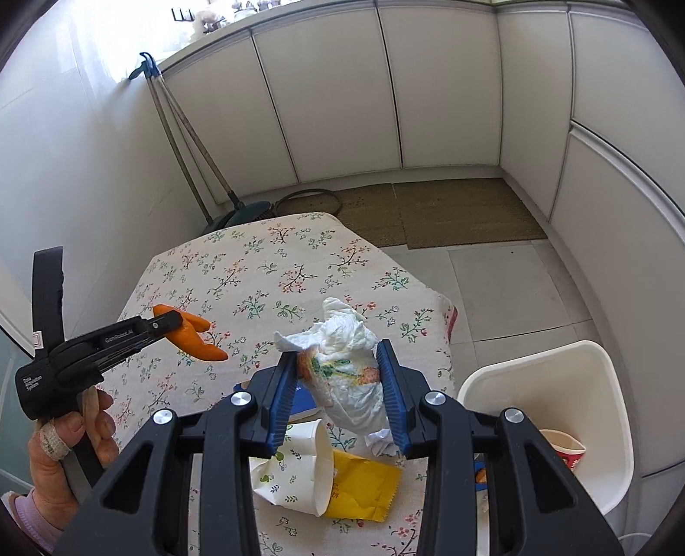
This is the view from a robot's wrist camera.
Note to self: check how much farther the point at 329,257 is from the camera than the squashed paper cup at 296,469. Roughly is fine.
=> around 24 cm
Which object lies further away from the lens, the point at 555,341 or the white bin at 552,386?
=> the point at 555,341
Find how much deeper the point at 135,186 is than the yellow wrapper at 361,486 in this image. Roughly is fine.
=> around 43 cm
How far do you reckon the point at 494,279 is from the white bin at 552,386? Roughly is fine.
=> around 41 cm
